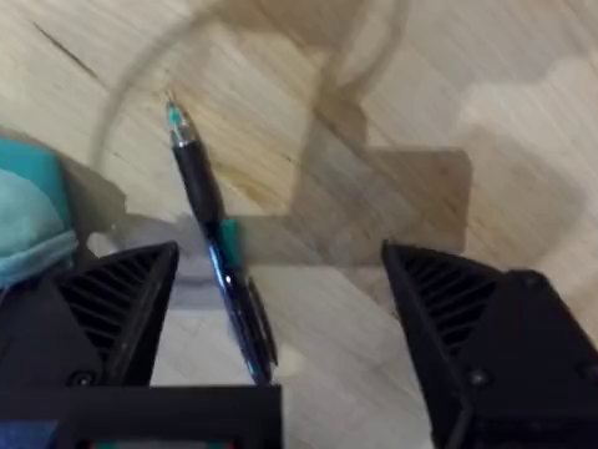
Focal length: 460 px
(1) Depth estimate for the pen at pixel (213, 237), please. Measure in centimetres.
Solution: 20.3cm
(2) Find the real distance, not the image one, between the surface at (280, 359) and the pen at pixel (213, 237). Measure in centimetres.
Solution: 7.8cm
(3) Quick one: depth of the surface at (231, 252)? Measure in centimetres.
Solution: 20.6cm
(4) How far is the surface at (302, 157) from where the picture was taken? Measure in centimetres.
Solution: 19.5cm
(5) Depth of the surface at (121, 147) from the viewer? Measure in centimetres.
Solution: 19.4cm
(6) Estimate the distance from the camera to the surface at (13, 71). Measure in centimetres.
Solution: 18.2cm
